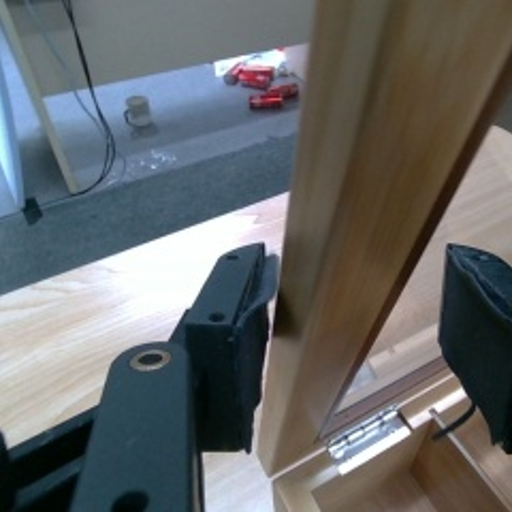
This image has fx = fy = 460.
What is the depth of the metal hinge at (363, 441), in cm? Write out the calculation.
Physical size ≈ 3.8 cm
Edge pixels: (333, 459), (402, 418)
Size in the image = √((402 − 333)² + (459 − 418)²) = 80 px
Distance = focal length × physical size ÷ size in the image = 460 × 3.8 ÷ 80 = 21.9 cm
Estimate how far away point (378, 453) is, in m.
0.206
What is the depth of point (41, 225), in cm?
141.4
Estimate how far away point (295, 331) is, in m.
0.090
